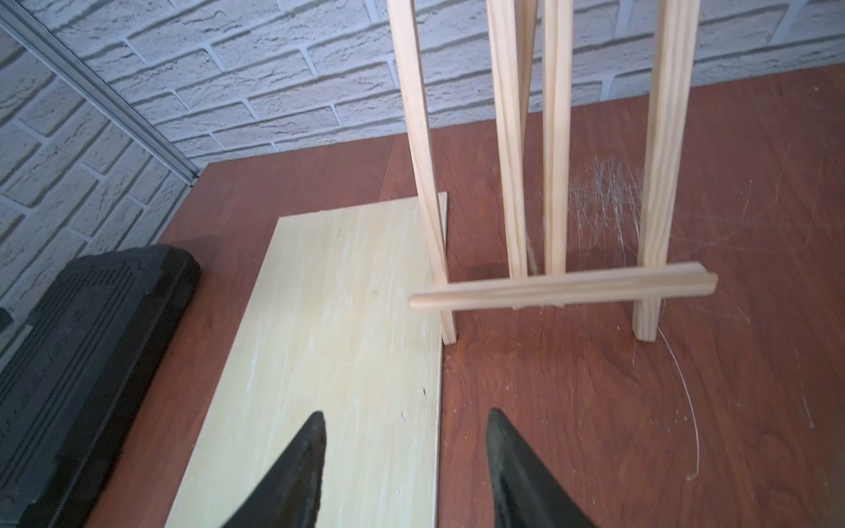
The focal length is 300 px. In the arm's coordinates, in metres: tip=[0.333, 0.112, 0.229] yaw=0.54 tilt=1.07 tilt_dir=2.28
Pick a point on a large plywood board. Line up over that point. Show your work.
Large plywood board: at (332, 349)
Where the gripper would land: (482, 456)
Gap right in the picture: about -0.169 m
Gap up in the picture: about 0.107 m
Picture right, in the arm's axes = (cos(yaw), sin(yaw)) = (cos(0.54), sin(0.54)) = (0.858, 0.514)
Picture up, in the arm's axes = (-sin(yaw), cos(yaw)) = (-0.514, 0.858)
Move = gap right * picture right + gap up * picture up = -0.169 * (0.858, 0.514) + 0.107 * (-0.514, 0.858) = (-0.200, 0.005) m
New position = tip + move = (0.333, 0.112) + (-0.200, 0.005) = (0.133, 0.117) m
Length of the move = sqrt((-0.200)^2 + 0.005^2) = 0.200 m
Lined up before the move (within 0.02 m)? 0.200 >= 0.02, so no
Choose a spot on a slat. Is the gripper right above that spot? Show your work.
Slat: at (429, 204)
Where the gripper would land: (482, 456)
Gap right in the picture: about -0.007 m
Gap up in the picture: about 0.163 m
Picture right, in the arm's axes = (cos(yaw), sin(yaw)) = (cos(0.54), sin(0.54)) = (0.858, 0.514)
Picture up, in the arm's axes = (-sin(yaw), cos(yaw)) = (-0.514, 0.858)
Move = gap right * picture right + gap up * picture up = -0.007 * (0.858, 0.514) + 0.163 * (-0.514, 0.858) = (-0.090, 0.136) m
New position = tip + move = (0.333, 0.112) + (-0.090, 0.136) = (0.243, 0.248) m
Length of the move = sqrt((-0.090)^2 + 0.136^2) = 0.163 m
Lined up (within 0.02 m)? 0.163 >= 0.02, so no
